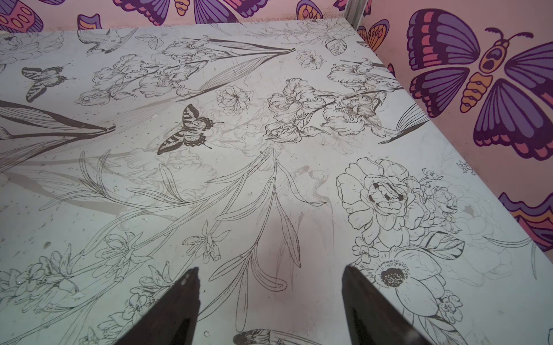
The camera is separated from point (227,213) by eight inches.
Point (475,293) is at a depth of seven inches.
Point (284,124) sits eleven inches from the camera.
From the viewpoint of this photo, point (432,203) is nine inches away.
